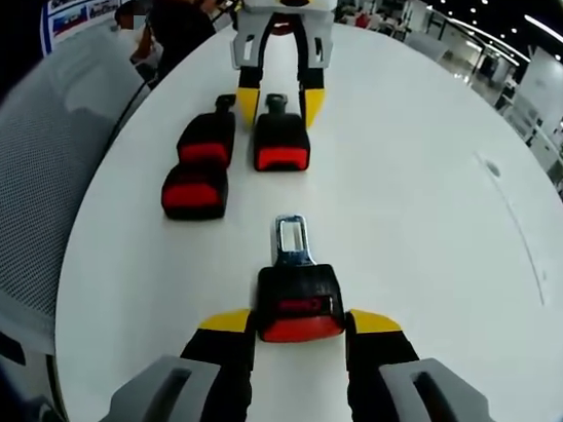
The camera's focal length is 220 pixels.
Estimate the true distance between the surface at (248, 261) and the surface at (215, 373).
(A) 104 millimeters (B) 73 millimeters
A
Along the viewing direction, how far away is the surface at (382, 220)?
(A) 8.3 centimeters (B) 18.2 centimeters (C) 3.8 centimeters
B
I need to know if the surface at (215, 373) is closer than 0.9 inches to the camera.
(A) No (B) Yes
A
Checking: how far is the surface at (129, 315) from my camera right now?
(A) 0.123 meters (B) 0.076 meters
A
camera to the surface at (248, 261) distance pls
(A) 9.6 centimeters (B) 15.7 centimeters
B
